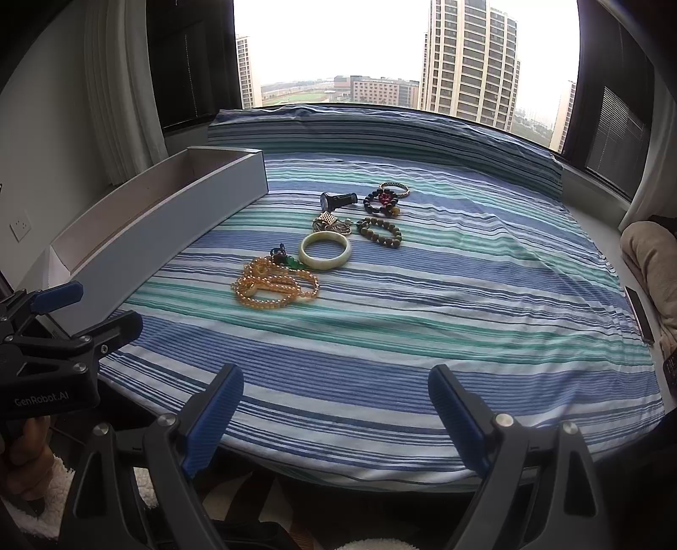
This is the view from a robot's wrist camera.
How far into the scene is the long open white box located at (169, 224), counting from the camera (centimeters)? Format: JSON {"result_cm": 35.5}
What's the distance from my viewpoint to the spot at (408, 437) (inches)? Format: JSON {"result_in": 8.3}
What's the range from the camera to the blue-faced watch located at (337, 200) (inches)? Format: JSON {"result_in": 16.9}
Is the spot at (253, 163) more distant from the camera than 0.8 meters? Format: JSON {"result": false}
